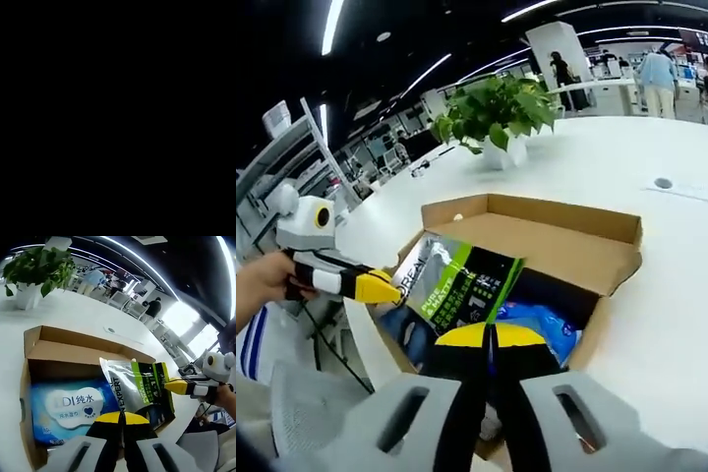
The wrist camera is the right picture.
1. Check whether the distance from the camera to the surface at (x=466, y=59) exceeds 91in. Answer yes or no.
Yes
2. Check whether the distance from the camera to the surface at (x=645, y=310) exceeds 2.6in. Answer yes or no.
Yes
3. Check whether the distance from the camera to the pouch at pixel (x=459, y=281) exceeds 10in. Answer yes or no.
No
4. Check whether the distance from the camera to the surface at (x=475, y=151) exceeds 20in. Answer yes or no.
Yes
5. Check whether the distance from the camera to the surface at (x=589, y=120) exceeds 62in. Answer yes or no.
No
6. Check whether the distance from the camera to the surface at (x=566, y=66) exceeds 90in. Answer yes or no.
Yes
